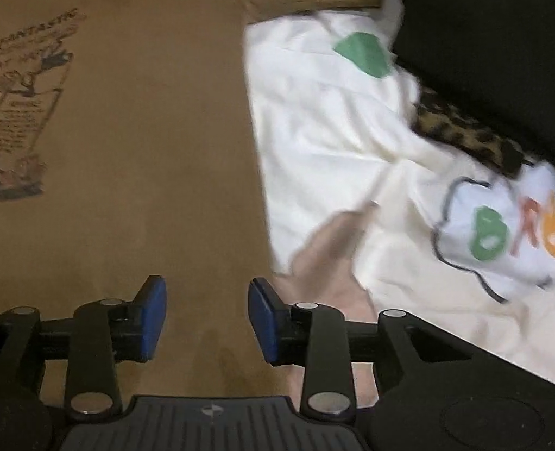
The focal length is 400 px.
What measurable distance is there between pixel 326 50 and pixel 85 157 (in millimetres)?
210

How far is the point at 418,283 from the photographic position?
0.828 feet

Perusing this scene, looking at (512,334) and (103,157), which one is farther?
(103,157)

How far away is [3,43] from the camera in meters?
0.326

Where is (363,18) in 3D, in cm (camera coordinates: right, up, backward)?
(8.1, 17.8, -31.5)

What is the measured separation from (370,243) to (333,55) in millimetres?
155

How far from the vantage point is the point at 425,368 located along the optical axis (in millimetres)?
68

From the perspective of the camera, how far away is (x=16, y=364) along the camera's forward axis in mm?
59

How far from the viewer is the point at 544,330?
22.5 cm

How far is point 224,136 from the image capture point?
27.9 cm

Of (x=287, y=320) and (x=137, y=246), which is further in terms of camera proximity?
(x=137, y=246)

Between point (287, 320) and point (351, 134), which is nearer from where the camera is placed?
point (287, 320)

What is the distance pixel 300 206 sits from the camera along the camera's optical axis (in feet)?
0.857

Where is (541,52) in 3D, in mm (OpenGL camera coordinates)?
(196, 116, -225)

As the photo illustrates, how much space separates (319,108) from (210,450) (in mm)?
268

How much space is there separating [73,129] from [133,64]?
76mm

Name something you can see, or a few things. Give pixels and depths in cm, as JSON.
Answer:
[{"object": "brown T-shirt", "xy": [137, 125], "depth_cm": 28.3}, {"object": "white bedding", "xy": [327, 125], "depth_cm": 28.1}]

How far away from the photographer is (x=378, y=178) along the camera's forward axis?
26.1cm
